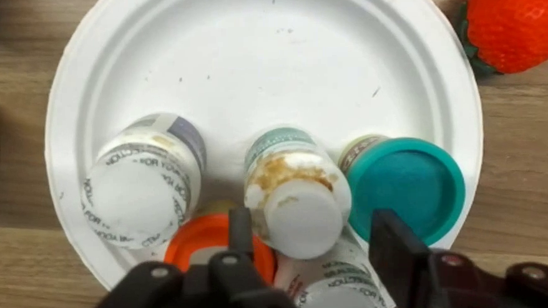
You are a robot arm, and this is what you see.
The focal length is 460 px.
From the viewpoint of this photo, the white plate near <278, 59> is 24 centimetres away.
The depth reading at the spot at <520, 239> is 27 centimetres.
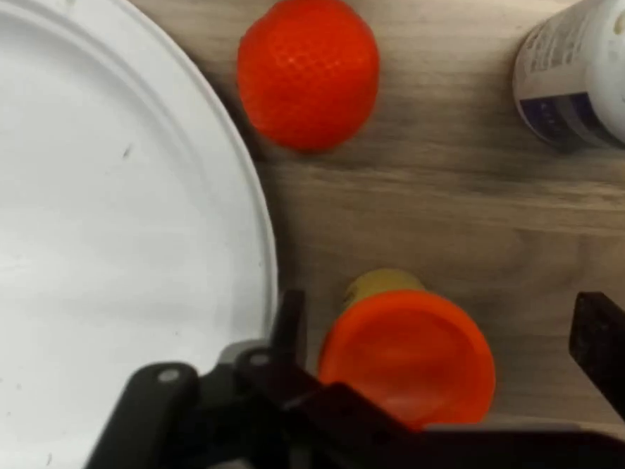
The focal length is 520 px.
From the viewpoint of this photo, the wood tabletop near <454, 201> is 19 centimetres away.
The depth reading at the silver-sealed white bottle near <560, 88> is 14 centimetres.
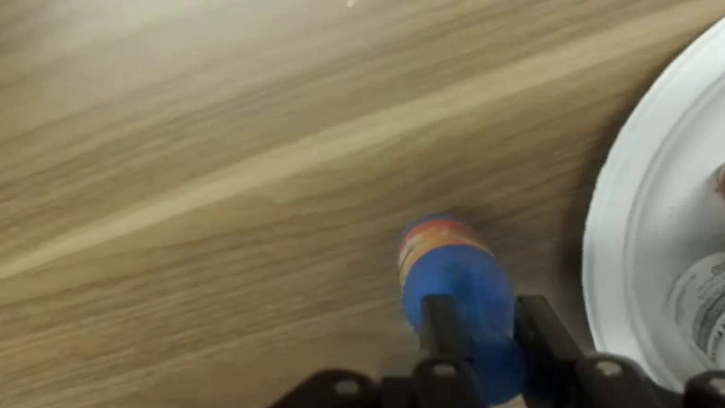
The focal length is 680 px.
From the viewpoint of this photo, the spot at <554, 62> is 27 centimetres away.
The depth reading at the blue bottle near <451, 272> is 18 centimetres.
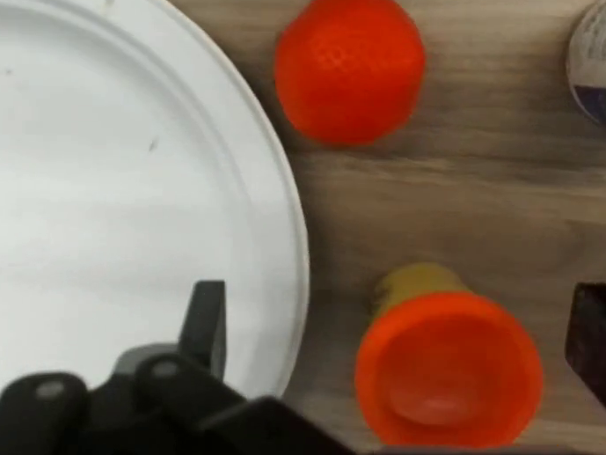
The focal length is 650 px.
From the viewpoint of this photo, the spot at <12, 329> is 24 centimetres away.
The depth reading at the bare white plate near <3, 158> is 22 centimetres.
